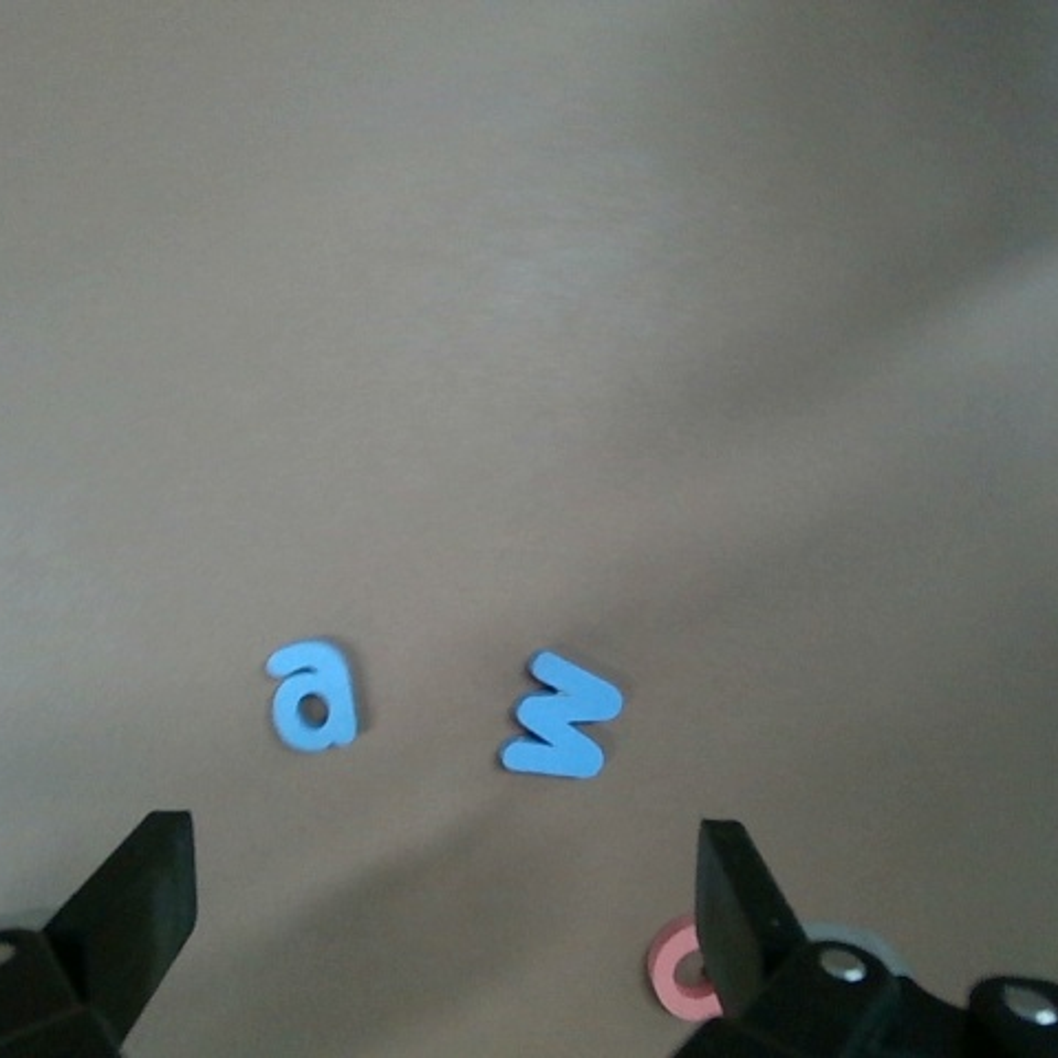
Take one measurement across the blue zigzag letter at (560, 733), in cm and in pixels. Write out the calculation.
Real span ≈ 3.5 cm
Edge pixels: (547, 775), (581, 667)
Span in the image = sqrt((581 - 547)^2 + (775 - 667)^2) = 113 px
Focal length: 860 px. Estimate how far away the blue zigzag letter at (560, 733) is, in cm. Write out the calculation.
Distance from the camera = focal length * real span / span in the image = 860 * 3.5 / 113 = 26.6 cm
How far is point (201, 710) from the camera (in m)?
0.258
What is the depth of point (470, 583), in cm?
26.7
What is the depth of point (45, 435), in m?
0.250
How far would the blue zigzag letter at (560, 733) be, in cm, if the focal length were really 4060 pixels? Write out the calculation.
Distance from the camera = focal length * real span / span in the image = 4060 * 3.5 / 113 = 125.8 cm
